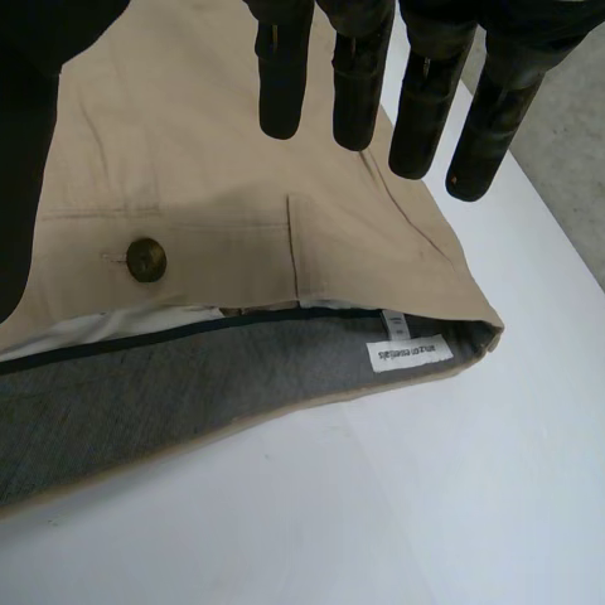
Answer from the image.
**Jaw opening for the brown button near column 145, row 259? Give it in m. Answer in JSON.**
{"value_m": 0.017}

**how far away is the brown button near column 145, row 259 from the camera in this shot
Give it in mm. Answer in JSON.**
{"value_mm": 218}

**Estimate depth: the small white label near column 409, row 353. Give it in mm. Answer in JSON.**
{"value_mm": 294}

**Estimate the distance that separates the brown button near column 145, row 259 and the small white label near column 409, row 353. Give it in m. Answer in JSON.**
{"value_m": 0.165}

